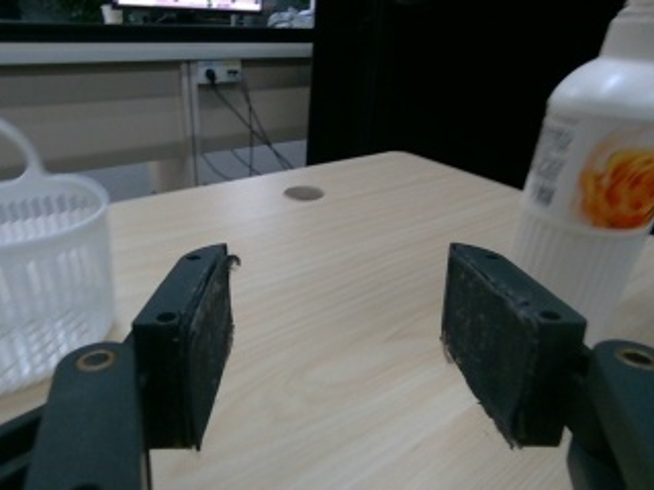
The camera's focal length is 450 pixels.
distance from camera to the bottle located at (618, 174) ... 19.7 cm
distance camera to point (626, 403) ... 5.8 cm
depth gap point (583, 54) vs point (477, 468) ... 83.7 cm
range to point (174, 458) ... 21.9 cm
